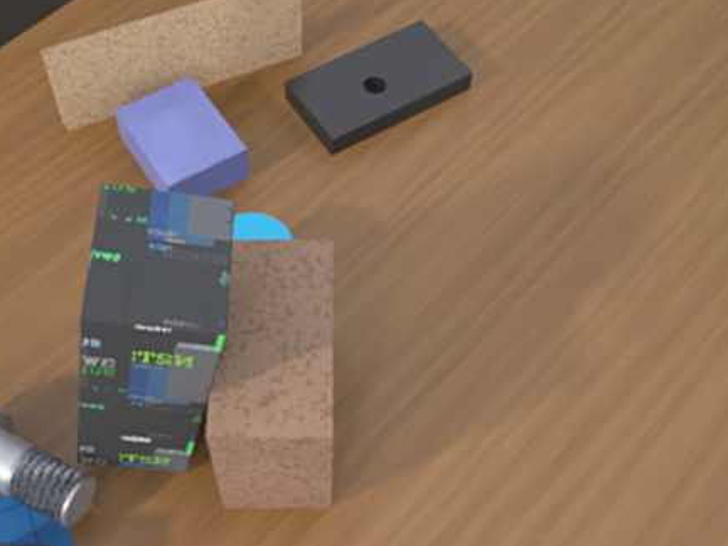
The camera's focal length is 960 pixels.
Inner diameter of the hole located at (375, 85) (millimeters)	11
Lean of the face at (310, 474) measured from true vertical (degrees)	0
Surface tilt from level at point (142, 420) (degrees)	90
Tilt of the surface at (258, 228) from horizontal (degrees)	0
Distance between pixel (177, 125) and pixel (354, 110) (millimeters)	79
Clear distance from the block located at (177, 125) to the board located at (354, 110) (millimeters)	37
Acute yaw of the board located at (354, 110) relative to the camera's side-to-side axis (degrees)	33
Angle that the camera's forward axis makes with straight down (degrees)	33
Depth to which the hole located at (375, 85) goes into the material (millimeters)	7
